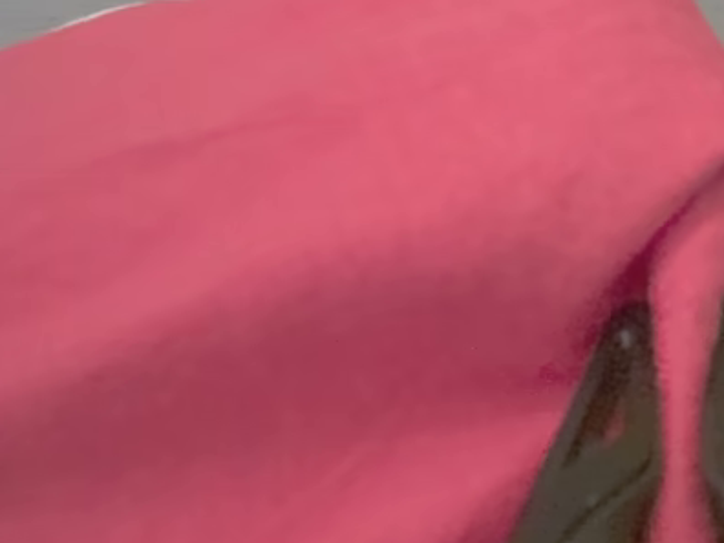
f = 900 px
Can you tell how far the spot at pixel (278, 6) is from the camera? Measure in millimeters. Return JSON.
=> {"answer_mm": 184}
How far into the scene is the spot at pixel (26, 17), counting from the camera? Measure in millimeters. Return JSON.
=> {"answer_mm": 232}
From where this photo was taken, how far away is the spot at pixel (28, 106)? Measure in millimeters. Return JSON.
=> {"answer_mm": 185}
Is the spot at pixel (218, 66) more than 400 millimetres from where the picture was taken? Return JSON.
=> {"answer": false}
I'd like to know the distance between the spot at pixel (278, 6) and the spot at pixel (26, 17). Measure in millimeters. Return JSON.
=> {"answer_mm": 74}
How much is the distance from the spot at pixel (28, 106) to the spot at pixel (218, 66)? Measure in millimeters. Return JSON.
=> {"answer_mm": 34}
